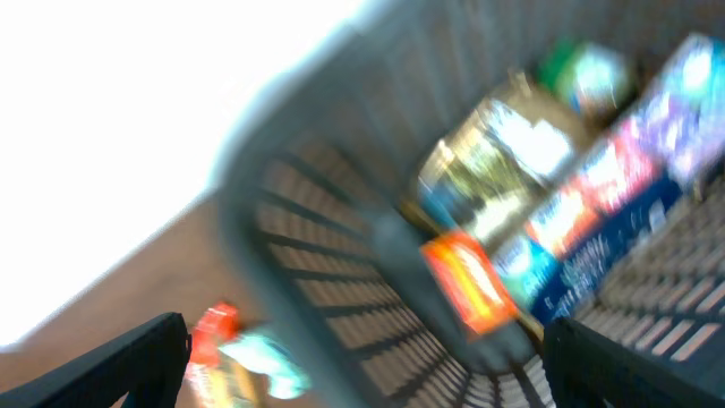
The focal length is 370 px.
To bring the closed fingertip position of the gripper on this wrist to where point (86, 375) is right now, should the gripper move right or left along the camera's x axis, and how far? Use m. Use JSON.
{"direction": "left", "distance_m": 0.047}

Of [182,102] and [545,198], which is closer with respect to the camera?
[545,198]

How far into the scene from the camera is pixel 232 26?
44.0 cm

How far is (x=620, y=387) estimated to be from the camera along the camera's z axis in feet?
0.219

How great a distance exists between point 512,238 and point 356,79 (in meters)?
0.189

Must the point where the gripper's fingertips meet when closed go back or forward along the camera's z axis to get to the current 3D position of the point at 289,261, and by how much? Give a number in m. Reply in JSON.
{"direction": "forward", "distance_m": 0.187}

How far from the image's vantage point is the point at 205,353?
498 millimetres

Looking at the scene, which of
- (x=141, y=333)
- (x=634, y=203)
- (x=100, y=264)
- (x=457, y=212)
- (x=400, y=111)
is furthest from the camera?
(x=100, y=264)

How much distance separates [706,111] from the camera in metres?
0.272

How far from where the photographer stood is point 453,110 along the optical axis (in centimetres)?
41.2

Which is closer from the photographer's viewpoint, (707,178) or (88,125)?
(707,178)

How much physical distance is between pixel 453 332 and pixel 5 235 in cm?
59.6

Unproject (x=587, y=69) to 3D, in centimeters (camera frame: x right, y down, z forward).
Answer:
(22.6, -13.7, 37.0)

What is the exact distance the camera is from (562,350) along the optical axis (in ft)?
0.281

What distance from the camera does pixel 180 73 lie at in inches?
17.65

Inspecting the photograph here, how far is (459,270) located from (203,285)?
17.47 inches

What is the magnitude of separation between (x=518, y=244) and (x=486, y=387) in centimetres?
14.3

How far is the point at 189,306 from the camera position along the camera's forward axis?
1.864 ft

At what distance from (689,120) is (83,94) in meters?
0.580

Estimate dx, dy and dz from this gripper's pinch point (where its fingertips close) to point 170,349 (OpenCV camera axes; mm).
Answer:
(-46, 1, -7)

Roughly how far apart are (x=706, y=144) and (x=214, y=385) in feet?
1.860

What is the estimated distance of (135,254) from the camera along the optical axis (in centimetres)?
63.1

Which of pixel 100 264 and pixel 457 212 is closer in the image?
pixel 457 212

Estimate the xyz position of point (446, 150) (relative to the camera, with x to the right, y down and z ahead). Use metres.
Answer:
(0.088, -0.059, 0.395)

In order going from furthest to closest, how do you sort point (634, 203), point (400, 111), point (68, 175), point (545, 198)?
point (68, 175), point (400, 111), point (545, 198), point (634, 203)

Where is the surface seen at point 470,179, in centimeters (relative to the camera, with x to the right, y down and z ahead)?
(10.8, -2.6, 37.8)

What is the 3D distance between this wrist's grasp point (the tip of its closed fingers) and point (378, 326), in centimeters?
21.6
